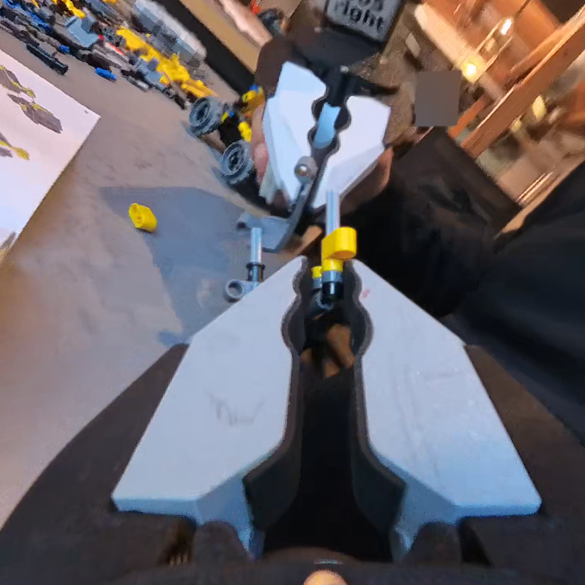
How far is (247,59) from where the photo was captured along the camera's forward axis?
785 mm

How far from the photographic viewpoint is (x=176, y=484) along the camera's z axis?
0.067m

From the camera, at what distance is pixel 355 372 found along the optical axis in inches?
3.41

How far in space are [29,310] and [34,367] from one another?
0.89 inches

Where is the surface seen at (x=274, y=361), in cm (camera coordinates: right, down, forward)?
(-0.3, 1.5, 9.0)

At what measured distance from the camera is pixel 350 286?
0.403ft

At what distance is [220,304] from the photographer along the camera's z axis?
8.78 inches

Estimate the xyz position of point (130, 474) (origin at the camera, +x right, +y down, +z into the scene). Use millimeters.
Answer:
(-25, 29, 70)

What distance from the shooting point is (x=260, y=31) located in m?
0.848

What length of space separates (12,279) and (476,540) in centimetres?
15.2

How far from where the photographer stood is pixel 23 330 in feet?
0.445

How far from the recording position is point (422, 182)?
1271 mm

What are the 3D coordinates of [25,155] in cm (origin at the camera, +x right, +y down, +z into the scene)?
(-10.3, -5.3, 18.0)

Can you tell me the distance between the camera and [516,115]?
3.585 meters
